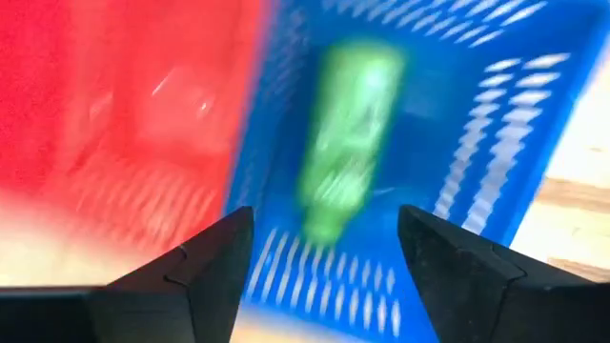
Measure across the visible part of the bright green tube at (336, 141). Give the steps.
Actual size ≈ 3.4 cm
Endpoints: (309, 133), (378, 154)
Size in pixels = √((378 - 309)² + (154 - 133)²) = 72 px
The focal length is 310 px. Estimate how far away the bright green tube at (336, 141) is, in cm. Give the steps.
Depth = focal length × actual size / size in pixels = 310 × 3.4 / 72 = 14.6 cm
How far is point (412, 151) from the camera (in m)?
0.17
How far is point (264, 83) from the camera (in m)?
0.17
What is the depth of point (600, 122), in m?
0.16
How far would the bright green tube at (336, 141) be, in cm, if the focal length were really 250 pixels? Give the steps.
Depth = focal length × actual size / size in pixels = 250 × 3.4 / 72 = 11.8 cm
